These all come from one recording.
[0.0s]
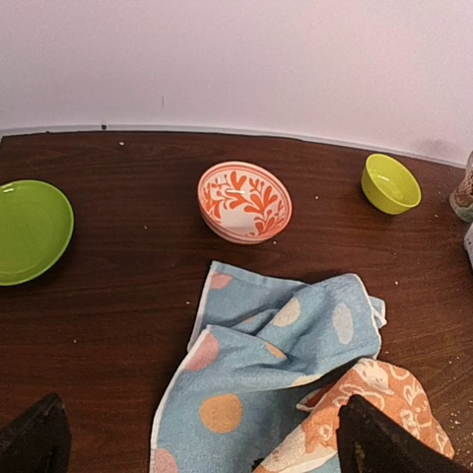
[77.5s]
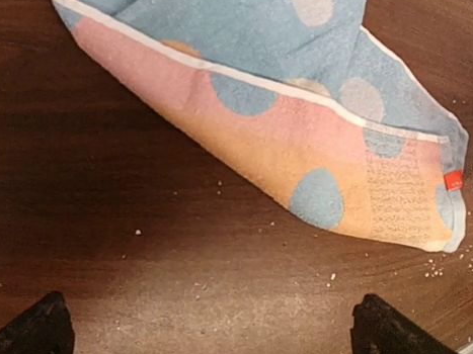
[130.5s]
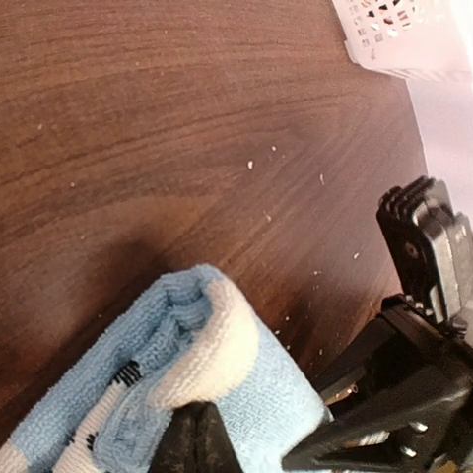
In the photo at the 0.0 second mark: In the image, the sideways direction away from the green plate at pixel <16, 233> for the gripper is right.
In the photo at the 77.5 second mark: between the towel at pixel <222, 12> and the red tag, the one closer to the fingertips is the towel.
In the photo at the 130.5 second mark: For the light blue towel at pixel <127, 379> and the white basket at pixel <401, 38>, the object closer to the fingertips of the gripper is the light blue towel.
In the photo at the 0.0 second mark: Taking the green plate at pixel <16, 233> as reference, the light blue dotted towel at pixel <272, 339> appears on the right side in the photo.
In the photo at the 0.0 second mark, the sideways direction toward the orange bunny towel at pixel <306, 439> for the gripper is right.
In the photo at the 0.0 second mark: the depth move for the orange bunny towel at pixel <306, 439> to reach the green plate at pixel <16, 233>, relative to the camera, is farther
